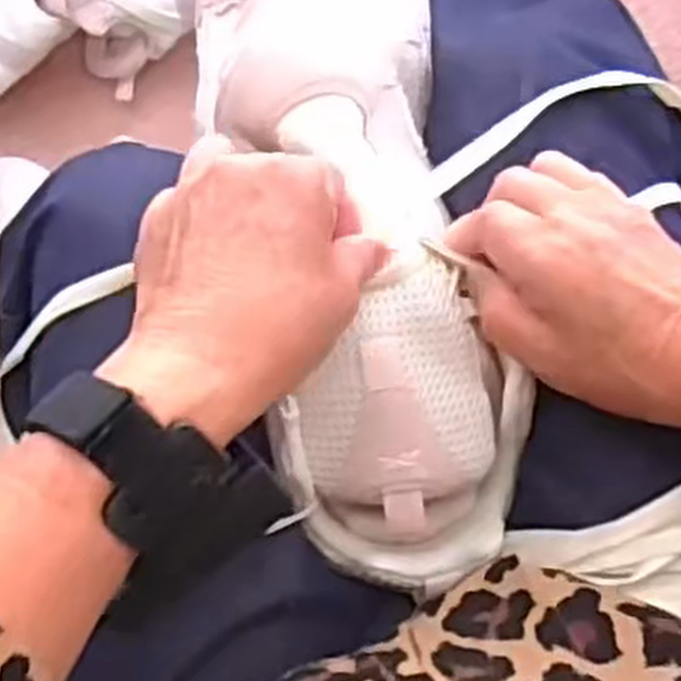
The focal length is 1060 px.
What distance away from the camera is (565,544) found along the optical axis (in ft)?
1.364

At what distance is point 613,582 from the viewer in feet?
1.323

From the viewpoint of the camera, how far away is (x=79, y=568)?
28.5cm

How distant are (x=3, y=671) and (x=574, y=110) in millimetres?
305

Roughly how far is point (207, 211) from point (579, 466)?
0.186 meters

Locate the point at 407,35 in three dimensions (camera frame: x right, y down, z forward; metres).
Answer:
(0.029, -0.133, 0.456)

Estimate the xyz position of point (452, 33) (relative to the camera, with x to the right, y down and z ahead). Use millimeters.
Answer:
(53, -143, 487)

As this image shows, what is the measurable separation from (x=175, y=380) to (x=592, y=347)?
0.471 ft

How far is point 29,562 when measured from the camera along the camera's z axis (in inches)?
10.86

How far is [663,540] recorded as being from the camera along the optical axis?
15.68 inches

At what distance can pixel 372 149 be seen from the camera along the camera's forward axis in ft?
1.399

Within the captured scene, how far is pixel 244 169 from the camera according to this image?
34.0 centimetres

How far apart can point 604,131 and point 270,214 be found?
0.180 metres

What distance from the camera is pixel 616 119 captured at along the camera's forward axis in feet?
1.477

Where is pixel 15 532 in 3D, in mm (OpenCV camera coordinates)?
(-84, 49, 278)

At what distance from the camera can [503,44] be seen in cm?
46.0

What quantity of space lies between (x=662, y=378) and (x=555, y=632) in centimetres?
9.2
